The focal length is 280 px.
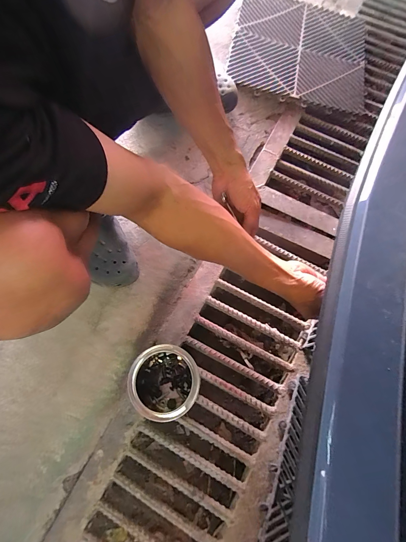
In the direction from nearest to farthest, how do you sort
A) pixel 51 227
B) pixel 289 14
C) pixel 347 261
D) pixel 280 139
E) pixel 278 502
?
pixel 51 227, pixel 347 261, pixel 278 502, pixel 280 139, pixel 289 14

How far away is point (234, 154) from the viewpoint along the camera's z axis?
451 millimetres

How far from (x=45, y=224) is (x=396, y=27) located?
1.430 meters

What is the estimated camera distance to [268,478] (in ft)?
1.618

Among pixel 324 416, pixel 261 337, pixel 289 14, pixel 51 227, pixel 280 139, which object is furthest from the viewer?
pixel 289 14

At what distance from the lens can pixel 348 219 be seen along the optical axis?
417 mm

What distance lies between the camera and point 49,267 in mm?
206

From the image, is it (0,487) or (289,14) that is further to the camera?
(289,14)

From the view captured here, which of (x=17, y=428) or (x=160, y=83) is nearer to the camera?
(x=160, y=83)

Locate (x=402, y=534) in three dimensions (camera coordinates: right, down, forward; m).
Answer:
(0.196, 0.258, 0.271)

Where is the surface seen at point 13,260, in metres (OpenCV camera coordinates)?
(-0.127, -0.007, 0.186)

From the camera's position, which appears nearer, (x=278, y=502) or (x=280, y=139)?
(x=278, y=502)

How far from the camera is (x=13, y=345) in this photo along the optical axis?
538 mm

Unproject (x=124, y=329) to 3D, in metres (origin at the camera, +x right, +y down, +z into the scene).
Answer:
(-0.163, 0.121, 0.570)

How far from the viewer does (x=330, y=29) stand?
35.76 inches

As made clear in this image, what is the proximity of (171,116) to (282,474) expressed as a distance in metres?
0.790

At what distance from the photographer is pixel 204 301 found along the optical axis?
0.610m

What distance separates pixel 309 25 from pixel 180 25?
0.816m

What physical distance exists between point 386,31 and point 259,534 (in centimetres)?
153.8

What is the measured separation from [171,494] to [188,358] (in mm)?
363

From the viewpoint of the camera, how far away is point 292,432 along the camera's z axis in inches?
19.95

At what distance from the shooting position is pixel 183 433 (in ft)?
2.029

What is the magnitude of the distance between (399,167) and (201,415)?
0.613 meters
